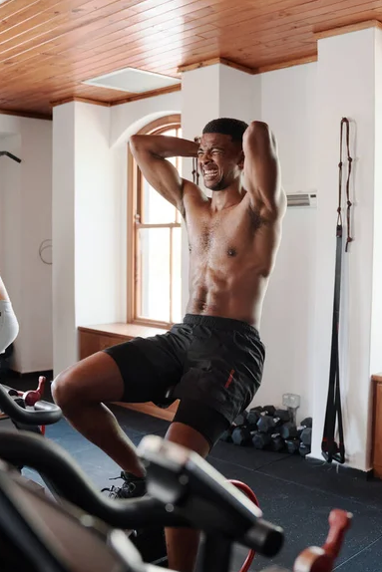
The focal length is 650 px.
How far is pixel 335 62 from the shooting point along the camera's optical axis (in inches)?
153

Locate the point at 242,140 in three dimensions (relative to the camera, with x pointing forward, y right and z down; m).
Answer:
(2.36, 0.19, -0.53)

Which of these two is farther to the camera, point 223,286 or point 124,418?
point 124,418

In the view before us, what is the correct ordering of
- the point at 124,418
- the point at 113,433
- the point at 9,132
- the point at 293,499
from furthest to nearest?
the point at 9,132, the point at 124,418, the point at 293,499, the point at 113,433

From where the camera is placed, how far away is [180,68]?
4866 mm

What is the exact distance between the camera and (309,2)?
11.6ft

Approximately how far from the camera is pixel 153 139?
8.79 ft

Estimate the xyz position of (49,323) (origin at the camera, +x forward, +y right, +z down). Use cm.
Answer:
(683, -149, 39)

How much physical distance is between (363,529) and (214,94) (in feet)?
9.83

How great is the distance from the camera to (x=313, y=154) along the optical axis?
4.49 m

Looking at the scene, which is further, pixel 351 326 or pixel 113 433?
pixel 351 326

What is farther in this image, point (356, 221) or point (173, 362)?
point (356, 221)

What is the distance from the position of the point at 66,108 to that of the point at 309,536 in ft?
14.4

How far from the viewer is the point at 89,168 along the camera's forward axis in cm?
597

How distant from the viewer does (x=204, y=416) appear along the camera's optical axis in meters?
2.06

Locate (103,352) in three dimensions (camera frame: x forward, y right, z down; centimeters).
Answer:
(225, -31, 23)

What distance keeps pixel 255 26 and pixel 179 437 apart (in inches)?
112

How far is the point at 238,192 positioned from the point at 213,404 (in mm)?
845

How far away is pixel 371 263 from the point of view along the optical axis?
3754 mm

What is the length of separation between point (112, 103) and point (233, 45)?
2.02 m

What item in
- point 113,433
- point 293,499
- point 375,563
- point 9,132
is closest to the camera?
point 113,433

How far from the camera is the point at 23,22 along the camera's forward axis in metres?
3.97

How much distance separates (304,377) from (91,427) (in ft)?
8.73
